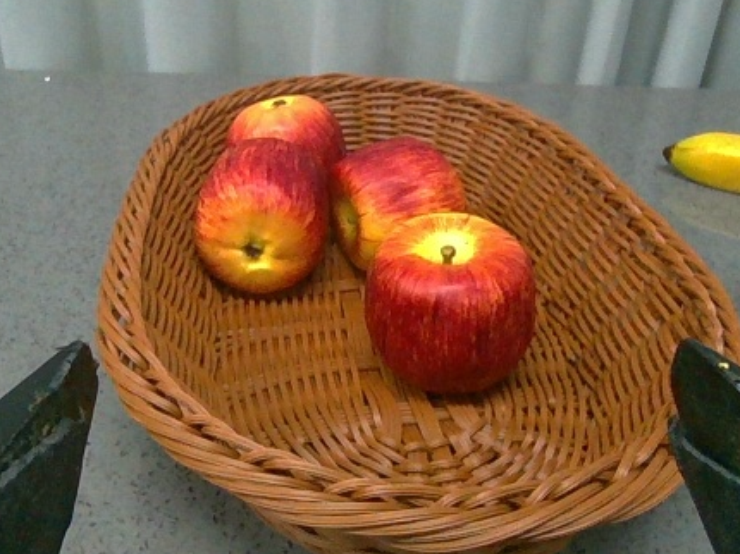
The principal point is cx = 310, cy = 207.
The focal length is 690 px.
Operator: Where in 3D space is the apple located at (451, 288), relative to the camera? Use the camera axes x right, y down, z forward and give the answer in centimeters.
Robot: [5.0, 2.8, 24.5]
